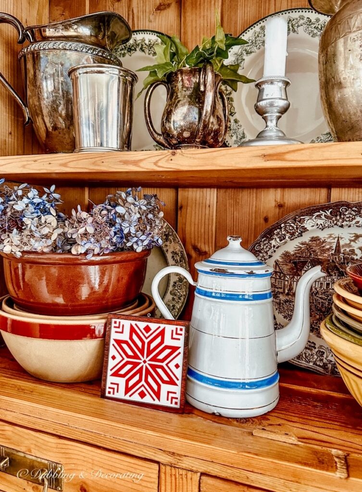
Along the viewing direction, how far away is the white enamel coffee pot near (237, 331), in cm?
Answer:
73.5 cm
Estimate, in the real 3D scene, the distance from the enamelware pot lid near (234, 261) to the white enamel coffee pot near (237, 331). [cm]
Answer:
9.6 cm
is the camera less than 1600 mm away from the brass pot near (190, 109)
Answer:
Yes
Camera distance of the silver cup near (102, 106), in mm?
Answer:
800 mm
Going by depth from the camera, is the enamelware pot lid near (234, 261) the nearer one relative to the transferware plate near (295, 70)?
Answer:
Yes
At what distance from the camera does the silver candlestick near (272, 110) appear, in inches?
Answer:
29.6 in
